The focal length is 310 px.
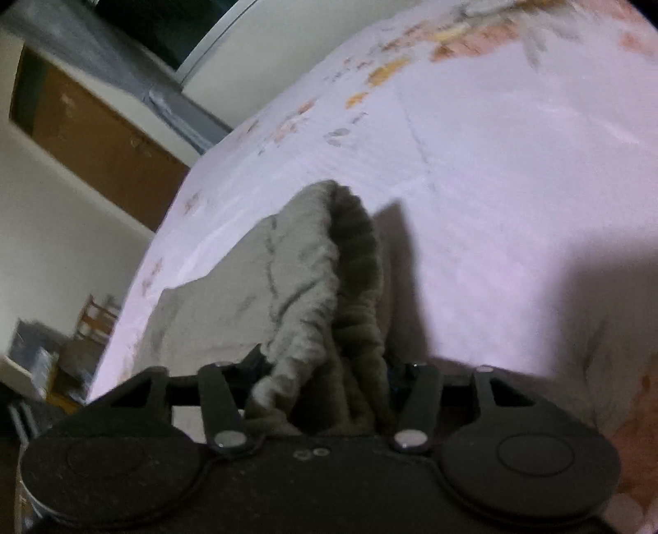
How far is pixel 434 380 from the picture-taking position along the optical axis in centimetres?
8.1

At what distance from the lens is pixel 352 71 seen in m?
0.45

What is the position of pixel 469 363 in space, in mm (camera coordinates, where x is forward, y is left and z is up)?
(106, -56, -32)

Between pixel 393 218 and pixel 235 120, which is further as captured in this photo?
pixel 235 120

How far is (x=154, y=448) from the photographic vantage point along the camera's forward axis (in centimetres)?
4.8

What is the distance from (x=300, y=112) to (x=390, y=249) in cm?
43.9

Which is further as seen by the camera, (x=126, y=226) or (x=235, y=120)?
(x=126, y=226)

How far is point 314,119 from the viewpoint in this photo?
1.339 ft

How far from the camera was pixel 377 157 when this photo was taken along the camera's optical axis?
0.764ft

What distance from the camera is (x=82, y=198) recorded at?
1849 millimetres

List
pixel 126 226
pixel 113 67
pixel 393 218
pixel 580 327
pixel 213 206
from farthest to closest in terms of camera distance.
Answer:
pixel 126 226 > pixel 113 67 > pixel 213 206 > pixel 393 218 > pixel 580 327

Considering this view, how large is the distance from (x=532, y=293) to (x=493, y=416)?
2.56 inches

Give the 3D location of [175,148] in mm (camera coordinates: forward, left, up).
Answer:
(1609, 928, 820)

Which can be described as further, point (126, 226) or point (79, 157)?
point (126, 226)

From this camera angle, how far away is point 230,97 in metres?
1.36

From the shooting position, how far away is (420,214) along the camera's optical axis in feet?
0.55

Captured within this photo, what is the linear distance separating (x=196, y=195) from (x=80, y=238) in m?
1.81

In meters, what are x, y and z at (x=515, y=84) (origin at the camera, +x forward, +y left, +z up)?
(0.160, -0.142, 0.146)

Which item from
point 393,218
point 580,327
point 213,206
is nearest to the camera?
point 580,327

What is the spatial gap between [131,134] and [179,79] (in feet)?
1.65

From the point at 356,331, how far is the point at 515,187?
109mm

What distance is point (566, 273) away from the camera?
0.307 feet

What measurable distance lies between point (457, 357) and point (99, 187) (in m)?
2.65
